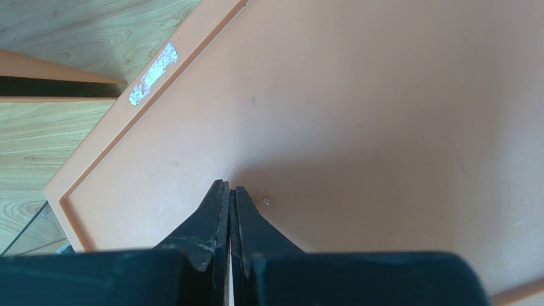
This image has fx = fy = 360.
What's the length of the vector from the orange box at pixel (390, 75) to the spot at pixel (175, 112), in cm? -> Around 9.2 centimeters, point to point.
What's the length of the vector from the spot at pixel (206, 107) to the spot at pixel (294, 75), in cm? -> Around 4.1 centimeters, point to point.
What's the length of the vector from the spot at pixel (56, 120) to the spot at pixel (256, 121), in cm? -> Around 35.0 centimeters, point to point.
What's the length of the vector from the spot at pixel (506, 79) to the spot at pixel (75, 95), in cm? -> Around 30.7 centimeters, point to point.
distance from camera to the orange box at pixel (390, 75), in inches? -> Roughly 5.0 inches.
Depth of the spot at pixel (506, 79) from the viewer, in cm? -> The camera is 11.4 centimeters from the spot at pixel (506, 79).
